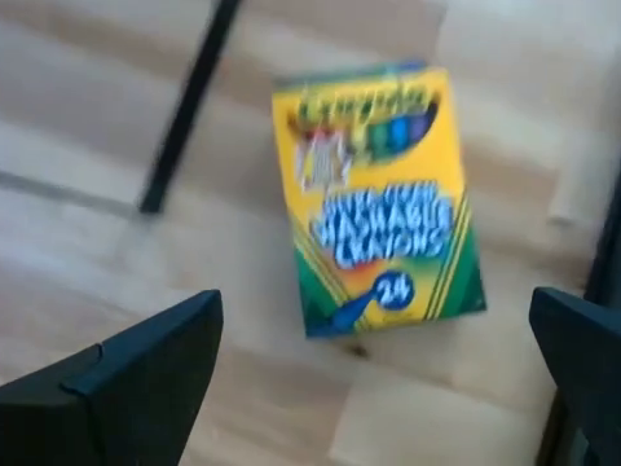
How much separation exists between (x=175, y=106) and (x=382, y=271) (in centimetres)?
12.6

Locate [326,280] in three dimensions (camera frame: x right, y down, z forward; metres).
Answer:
(0.007, 0.018, 0.162)

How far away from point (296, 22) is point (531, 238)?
154 mm

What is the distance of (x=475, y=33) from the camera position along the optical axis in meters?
0.204

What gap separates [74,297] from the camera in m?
0.198

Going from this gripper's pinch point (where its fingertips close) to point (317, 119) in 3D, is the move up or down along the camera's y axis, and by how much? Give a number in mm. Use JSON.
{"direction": "up", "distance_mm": 65}

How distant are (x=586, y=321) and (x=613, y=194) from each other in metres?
0.143

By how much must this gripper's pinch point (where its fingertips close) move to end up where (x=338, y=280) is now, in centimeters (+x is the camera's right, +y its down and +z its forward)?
(-0.8, -0.1, 5.4)

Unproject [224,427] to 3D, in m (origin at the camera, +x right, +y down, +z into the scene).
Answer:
(-0.038, 0.087, 0.190)

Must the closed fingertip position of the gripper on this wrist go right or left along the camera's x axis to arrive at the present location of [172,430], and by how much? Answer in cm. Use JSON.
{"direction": "left", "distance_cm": 4.6}

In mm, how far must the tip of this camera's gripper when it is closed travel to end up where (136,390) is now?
60

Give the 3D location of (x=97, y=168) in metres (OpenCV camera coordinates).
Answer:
(-0.098, -0.030, 0.203)

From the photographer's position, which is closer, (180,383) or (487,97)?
(180,383)

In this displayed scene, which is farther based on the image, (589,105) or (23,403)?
(589,105)

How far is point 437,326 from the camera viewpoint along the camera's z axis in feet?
0.618

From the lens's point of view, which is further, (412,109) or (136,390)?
(412,109)

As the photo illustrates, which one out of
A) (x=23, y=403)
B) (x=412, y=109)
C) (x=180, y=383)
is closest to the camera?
(x=23, y=403)

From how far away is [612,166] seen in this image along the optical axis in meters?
0.193

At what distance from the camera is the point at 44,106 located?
0.681 feet

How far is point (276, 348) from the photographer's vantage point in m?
0.191

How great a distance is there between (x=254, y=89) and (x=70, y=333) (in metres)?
0.139

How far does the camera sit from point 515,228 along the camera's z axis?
0.192 metres

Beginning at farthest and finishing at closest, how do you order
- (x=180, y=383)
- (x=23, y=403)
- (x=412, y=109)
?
(x=412, y=109), (x=180, y=383), (x=23, y=403)

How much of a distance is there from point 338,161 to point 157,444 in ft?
0.387

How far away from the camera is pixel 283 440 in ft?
0.616

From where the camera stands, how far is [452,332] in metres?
0.188

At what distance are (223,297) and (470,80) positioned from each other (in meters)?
0.157
